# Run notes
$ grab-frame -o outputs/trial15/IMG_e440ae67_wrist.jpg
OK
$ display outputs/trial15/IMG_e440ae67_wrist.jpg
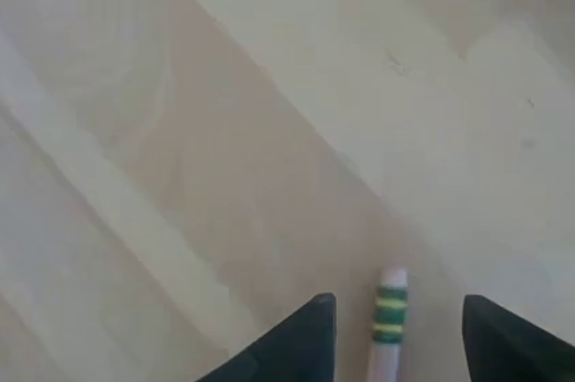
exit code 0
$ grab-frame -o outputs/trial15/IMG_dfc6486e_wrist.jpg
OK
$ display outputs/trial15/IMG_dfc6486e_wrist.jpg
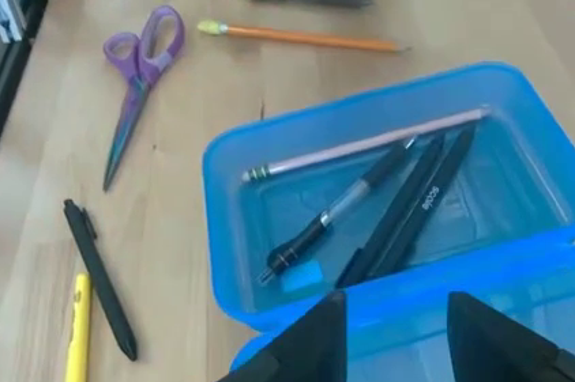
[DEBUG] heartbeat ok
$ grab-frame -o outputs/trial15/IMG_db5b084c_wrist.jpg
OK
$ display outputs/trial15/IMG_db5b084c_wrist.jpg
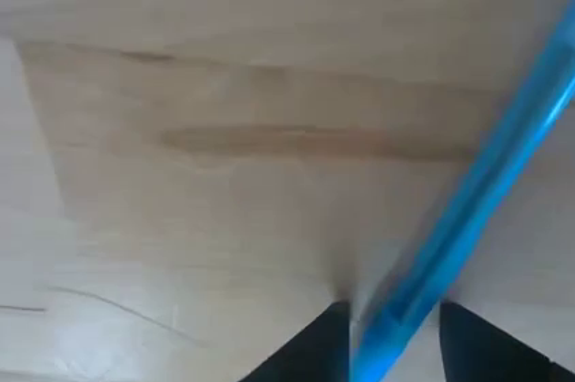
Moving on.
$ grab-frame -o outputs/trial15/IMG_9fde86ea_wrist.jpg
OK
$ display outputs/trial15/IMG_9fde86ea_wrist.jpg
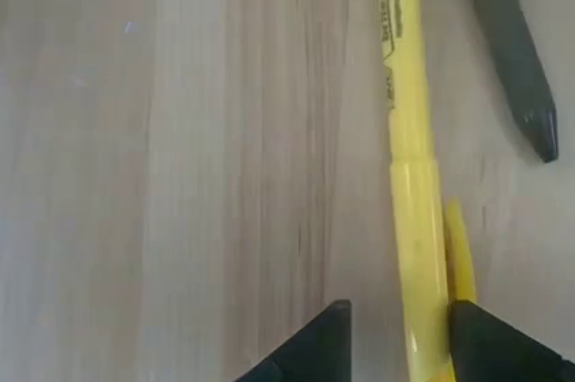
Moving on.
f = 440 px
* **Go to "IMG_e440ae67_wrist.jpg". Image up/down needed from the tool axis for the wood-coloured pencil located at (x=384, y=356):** down
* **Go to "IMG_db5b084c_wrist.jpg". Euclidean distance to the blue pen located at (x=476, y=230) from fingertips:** 3 cm
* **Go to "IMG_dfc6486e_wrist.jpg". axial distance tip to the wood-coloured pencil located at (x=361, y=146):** 23 cm
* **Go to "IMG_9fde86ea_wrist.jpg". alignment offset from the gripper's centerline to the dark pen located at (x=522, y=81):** right 3 cm, up 6 cm
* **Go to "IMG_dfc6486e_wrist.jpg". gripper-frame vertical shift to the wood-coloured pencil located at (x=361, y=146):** up 1 cm
